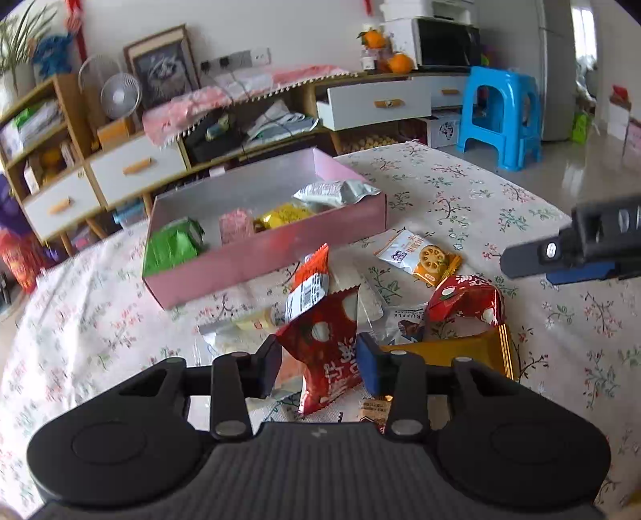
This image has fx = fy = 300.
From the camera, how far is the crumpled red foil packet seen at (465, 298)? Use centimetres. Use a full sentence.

Seen from the camera, the crumpled red foil packet seen at (465, 298) lies at a depth of 18.8 cm.

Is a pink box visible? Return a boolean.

true

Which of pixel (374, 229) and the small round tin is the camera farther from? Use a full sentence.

I don't see the small round tin anywhere in the frame.

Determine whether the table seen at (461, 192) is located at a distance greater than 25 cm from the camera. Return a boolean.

true

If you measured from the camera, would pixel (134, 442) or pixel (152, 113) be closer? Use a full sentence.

Between pixel (152, 113) and pixel (134, 442), the nearer to the camera turns out to be pixel (134, 442).

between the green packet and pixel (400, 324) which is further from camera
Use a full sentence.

From the camera's viewpoint, the farther of the green packet and pixel (400, 324) is the green packet.

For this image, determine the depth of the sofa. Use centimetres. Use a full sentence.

I don't see any sofa in this image.

